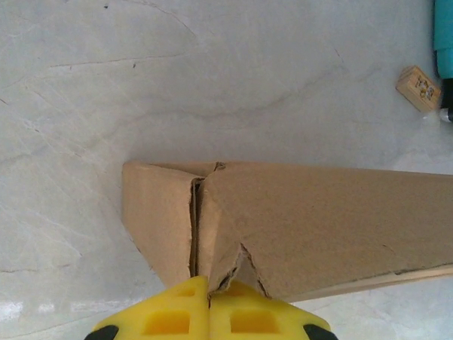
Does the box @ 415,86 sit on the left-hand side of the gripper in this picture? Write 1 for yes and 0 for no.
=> 0
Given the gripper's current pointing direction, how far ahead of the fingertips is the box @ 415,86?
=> 11.6 in
